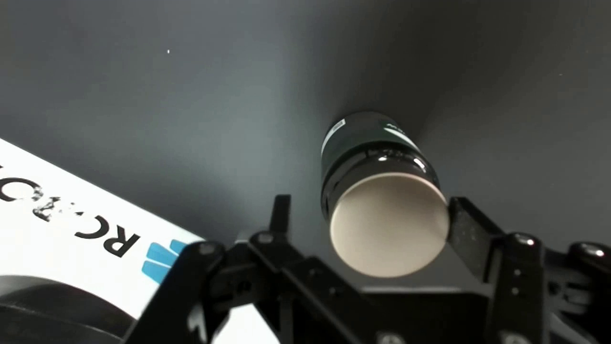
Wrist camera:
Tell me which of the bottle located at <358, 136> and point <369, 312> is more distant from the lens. The bottle located at <358, 136>
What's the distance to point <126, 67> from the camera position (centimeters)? 25.2 centimeters
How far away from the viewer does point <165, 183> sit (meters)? 0.286 meters
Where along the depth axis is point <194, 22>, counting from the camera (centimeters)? 23.9 centimeters
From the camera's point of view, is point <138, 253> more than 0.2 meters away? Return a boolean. True
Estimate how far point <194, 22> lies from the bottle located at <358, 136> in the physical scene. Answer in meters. 0.140 meters
